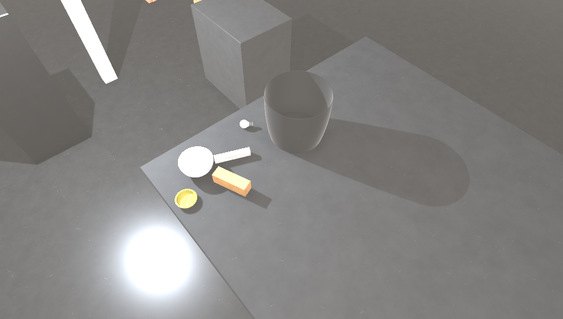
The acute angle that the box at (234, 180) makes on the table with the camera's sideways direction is 27°.
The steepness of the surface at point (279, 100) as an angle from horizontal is 84°.
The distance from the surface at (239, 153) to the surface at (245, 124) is 13 cm.
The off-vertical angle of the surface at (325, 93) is 1°.
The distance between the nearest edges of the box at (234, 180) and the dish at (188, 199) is 7 cm.
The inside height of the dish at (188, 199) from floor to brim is 1 cm.
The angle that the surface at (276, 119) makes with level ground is 89°.
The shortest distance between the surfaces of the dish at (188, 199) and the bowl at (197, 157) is 4 cm.
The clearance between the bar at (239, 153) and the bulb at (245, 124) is 10 cm.
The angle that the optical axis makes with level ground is 54°.
